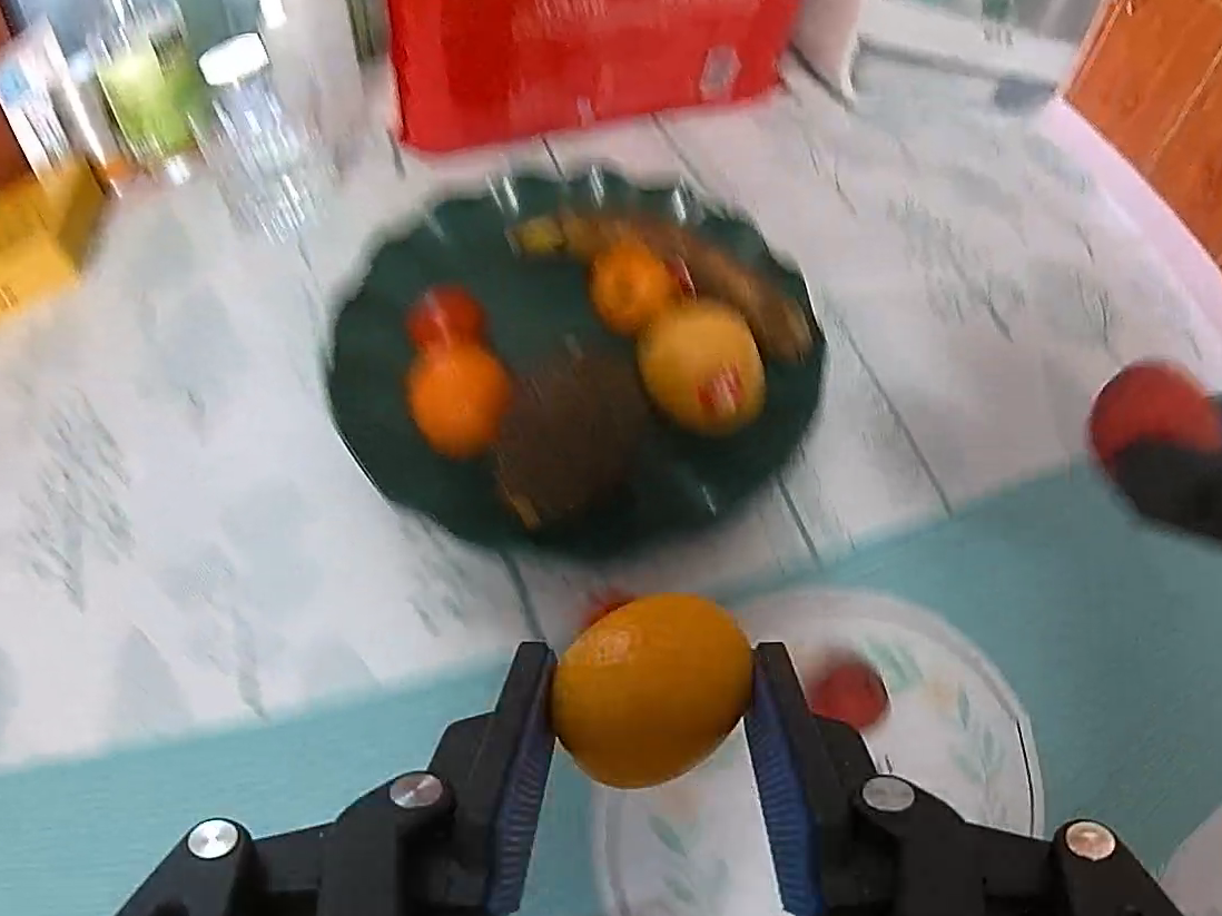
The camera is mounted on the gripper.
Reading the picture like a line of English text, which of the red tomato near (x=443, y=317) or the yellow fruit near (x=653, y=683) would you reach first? the red tomato
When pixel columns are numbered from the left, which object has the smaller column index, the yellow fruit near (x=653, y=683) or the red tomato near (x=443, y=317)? the red tomato
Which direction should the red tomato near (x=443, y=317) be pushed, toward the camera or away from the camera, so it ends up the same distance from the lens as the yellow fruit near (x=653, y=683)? toward the camera
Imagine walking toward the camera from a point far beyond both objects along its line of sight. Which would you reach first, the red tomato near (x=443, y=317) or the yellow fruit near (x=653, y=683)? the red tomato
